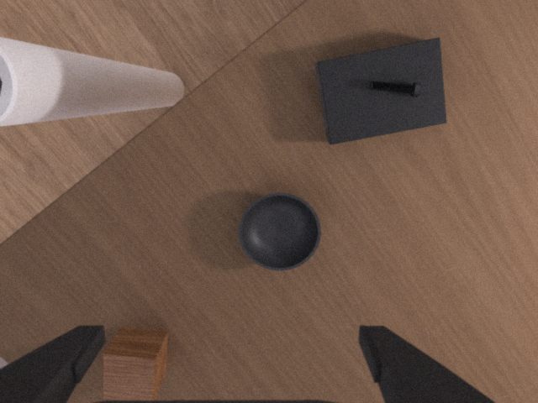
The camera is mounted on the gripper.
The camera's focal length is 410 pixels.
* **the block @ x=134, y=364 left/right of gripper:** Left
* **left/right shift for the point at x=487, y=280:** Right: 26.0 centimeters
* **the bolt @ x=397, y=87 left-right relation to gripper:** Right
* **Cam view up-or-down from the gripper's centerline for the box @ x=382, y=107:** Up
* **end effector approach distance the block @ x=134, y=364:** 23.6 centimeters
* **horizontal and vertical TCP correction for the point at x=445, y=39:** Right: 18.6 centimeters; up: 13.6 centimeters
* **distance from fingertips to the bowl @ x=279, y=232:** 28.8 centimeters
